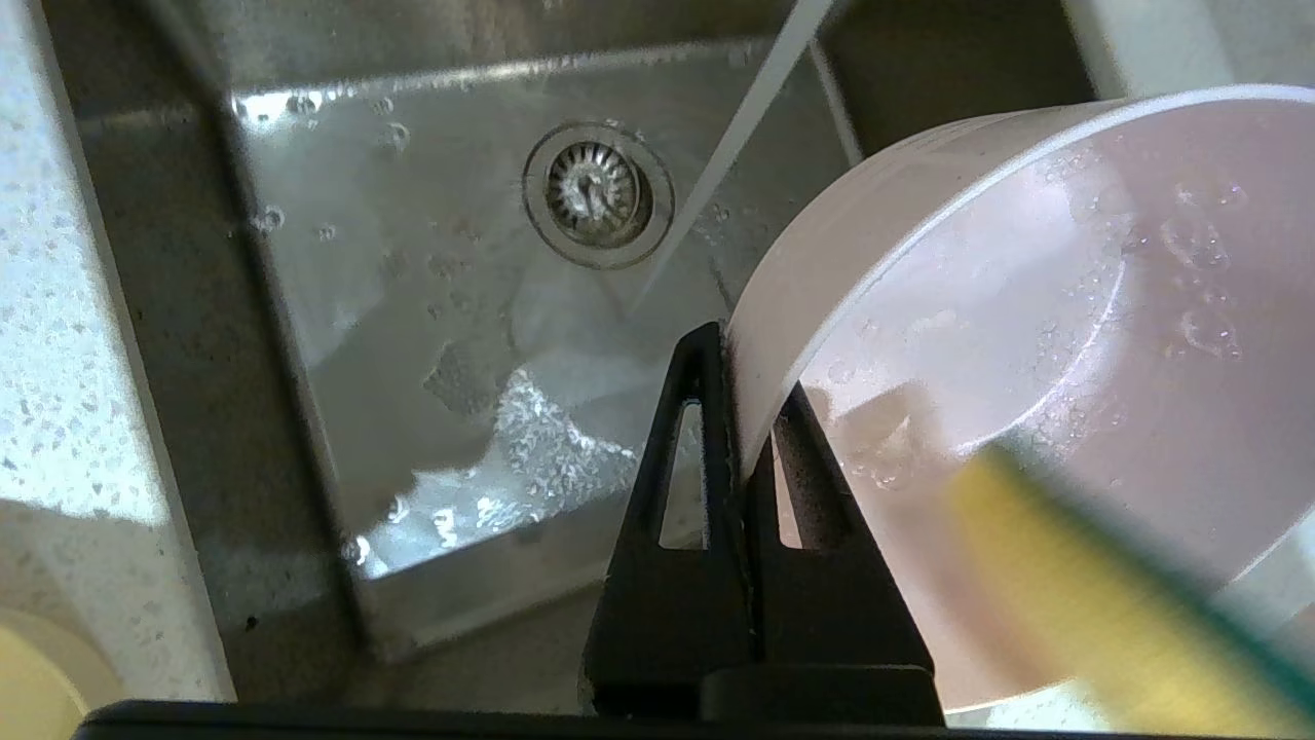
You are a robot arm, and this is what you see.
- Before I pick it up, is the drain located at <596, 183> wider than 60 millimetres? (Y/N)
= Y
- Give me the range from the camera to the drain located at <596, 183>. (in mm) Leave out the unit.
= 518
